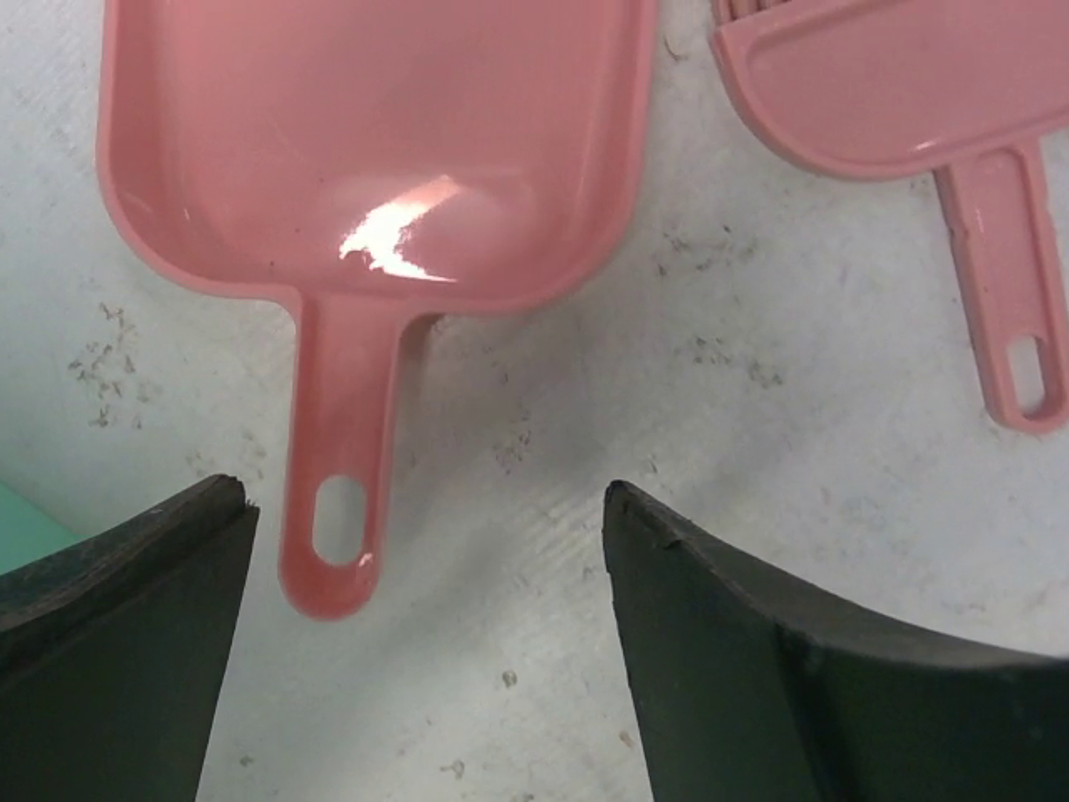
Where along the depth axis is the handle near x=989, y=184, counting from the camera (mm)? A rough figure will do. About 195 millimetres.
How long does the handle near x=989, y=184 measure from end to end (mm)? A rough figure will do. About 81 millimetres.
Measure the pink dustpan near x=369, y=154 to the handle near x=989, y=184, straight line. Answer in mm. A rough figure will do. About 171 millimetres.
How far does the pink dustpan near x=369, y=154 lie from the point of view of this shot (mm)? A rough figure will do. About 206 millimetres.
